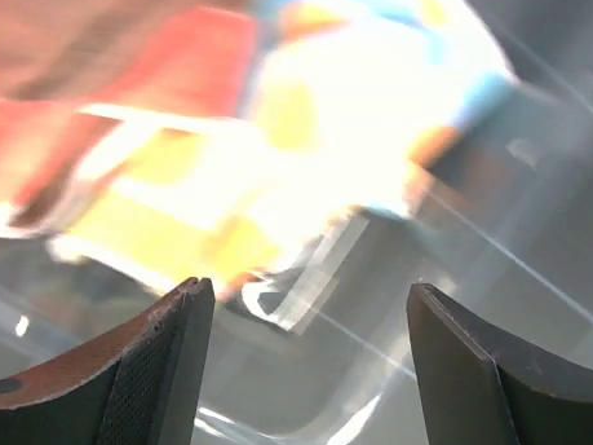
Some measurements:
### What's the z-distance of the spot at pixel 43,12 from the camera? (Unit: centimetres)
About 25.5 centimetres

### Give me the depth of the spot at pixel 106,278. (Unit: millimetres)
About 334 millimetres

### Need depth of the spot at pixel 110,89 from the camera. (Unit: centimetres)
About 26.6 centimetres

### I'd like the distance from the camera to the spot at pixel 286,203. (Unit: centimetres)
About 29.3 centimetres

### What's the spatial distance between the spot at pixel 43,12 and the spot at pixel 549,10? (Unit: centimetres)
About 29.2 centimetres

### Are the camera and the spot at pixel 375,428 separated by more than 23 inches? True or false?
False

